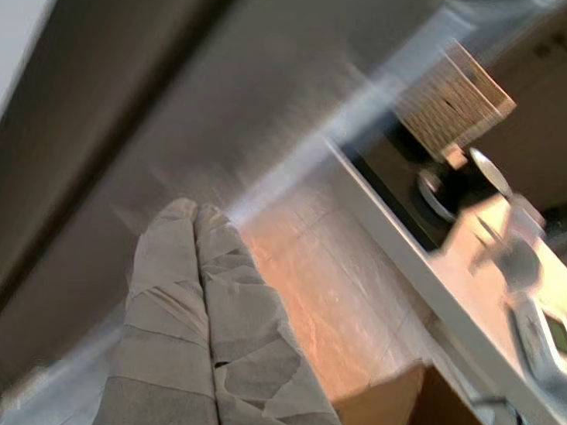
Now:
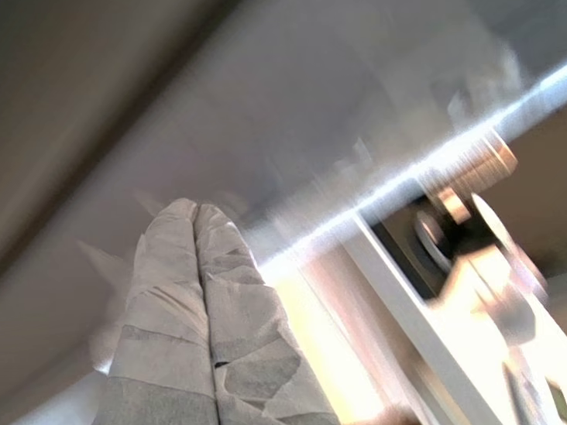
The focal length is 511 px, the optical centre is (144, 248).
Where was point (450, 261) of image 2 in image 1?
[453, 214]
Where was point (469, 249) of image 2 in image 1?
[471, 202]
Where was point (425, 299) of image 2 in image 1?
[427, 250]
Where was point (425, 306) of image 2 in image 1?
[428, 256]
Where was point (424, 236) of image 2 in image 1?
[426, 191]
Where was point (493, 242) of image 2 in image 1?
[495, 193]
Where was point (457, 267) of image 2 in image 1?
[460, 219]
